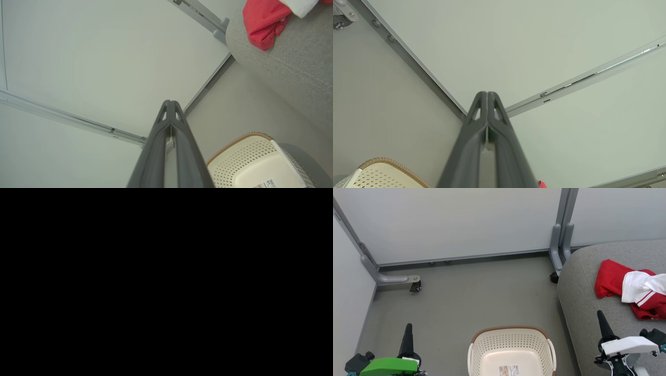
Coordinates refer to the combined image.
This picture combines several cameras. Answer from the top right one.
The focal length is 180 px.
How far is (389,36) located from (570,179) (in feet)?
4.898

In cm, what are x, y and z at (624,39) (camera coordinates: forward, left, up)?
(78.3, -51.7, 22.6)

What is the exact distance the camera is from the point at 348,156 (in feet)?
1.502

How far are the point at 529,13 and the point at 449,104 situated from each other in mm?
614

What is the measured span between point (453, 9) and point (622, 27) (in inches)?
26.57

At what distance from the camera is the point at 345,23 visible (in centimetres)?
54.9

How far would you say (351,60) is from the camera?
0.575 metres

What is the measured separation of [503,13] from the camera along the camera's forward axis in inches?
27.47

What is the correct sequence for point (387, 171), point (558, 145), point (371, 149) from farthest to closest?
1. point (558, 145)
2. point (371, 149)
3. point (387, 171)

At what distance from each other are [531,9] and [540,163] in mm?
989

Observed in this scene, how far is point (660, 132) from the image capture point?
1.126m

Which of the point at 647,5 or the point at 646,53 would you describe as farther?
the point at 646,53

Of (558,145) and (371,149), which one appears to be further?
(558,145)

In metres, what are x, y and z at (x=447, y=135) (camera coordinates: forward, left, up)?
(0.883, 0.251, -0.203)

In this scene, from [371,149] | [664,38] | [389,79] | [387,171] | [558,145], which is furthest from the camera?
[558,145]

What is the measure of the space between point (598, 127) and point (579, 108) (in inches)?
7.85

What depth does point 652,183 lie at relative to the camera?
4140 millimetres

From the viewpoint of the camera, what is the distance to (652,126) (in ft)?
3.579

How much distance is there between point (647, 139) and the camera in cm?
116.2

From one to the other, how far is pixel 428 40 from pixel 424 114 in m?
0.322

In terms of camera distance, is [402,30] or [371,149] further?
[402,30]

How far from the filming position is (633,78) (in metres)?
0.899

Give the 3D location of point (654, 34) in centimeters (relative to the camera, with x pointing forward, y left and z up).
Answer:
(77.6, -63.7, 24.4)
